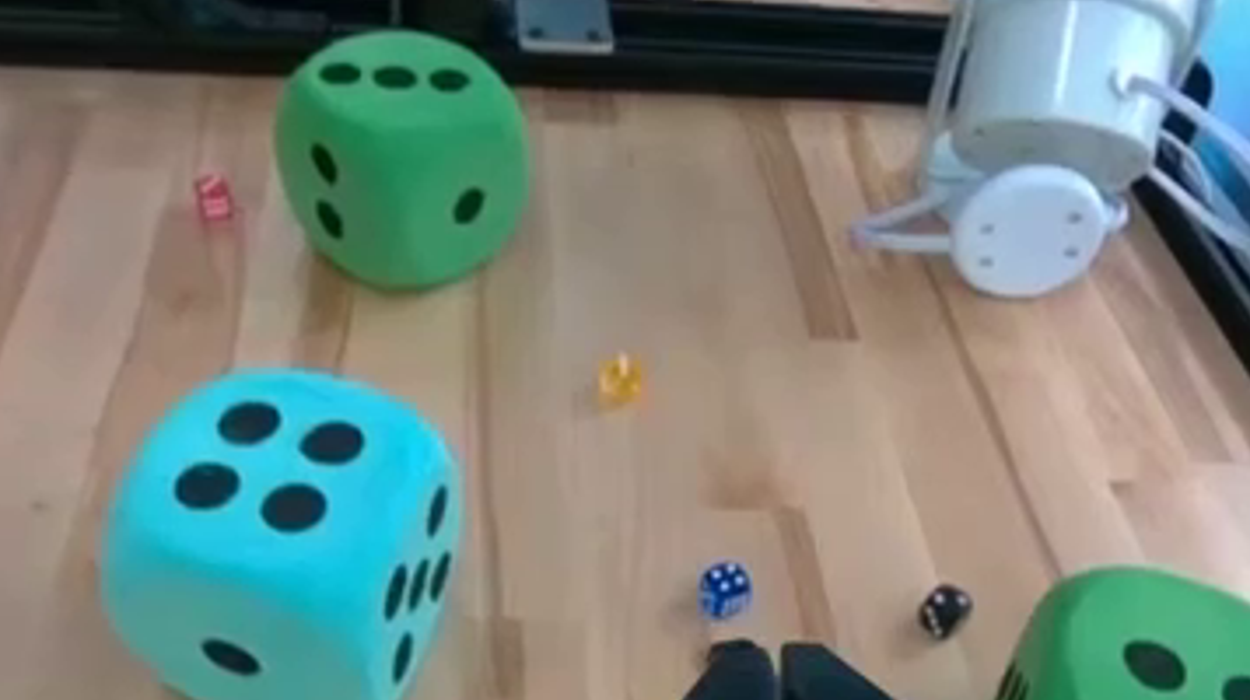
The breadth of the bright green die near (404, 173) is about 10.1 cm.
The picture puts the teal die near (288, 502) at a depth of 30.9 cm.
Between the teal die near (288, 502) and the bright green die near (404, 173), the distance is 18.9 cm.
